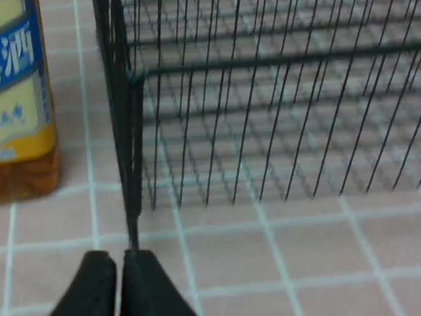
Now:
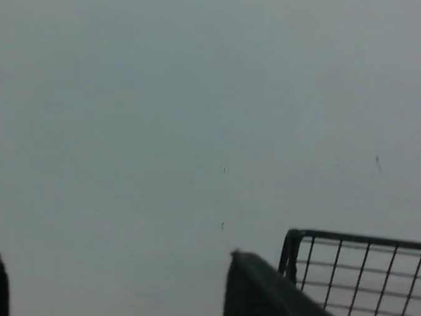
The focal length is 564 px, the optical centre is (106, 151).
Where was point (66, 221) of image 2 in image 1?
out of view
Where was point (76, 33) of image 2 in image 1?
out of view
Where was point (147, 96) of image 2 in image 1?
out of view
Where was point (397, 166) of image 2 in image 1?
out of view
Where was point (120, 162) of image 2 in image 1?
out of view
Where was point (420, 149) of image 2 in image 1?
out of view
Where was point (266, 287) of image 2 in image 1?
on the gripper
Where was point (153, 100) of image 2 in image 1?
out of view
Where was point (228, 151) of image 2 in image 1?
out of view
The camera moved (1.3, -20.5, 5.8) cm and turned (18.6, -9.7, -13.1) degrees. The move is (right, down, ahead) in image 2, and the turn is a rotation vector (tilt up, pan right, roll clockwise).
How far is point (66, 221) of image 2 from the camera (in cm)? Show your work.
In image 1: out of view, so can't triangulate
Depth by eye ≈ 47.3 cm
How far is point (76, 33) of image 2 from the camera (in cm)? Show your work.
In image 1: out of view, so can't triangulate
Depth by eye ≈ 40.8 cm
